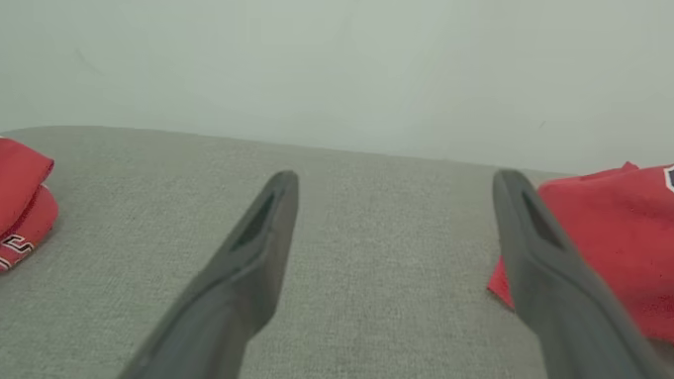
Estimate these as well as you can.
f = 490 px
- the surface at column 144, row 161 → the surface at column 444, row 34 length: 37.9 cm
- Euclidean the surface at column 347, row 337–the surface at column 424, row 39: 43.7 cm
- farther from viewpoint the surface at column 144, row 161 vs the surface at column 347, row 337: The surface at column 144, row 161
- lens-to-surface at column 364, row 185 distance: 41.0 cm
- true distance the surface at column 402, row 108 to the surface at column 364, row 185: 25.2 cm
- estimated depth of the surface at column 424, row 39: 58.8 cm
